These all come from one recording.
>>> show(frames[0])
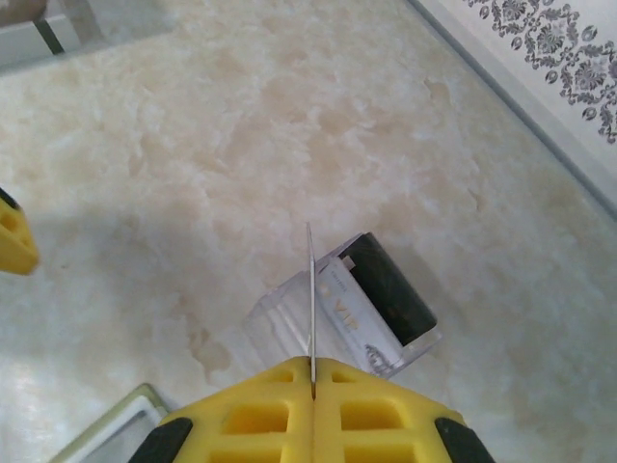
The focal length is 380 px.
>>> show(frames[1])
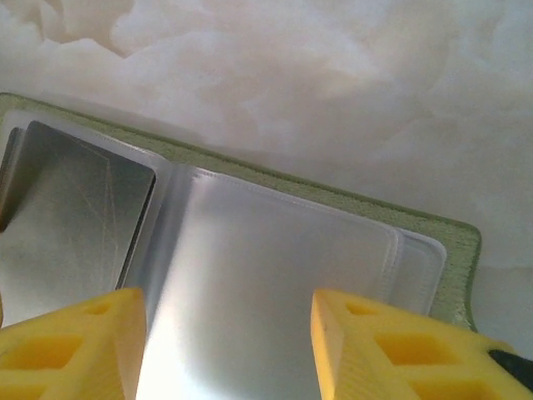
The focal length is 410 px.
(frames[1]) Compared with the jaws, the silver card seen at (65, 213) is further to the left in the image.
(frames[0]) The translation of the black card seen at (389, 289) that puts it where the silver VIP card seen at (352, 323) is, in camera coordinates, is 3 cm to the left, 3 cm down and 0 cm forward.
